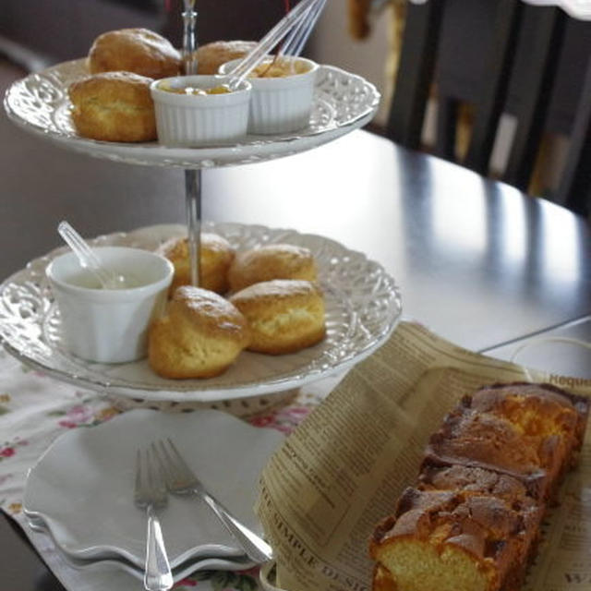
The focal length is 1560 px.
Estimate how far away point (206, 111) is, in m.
0.880
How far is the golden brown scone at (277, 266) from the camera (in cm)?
99.1
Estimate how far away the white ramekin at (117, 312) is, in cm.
91.6
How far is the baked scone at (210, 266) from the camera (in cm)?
100.8
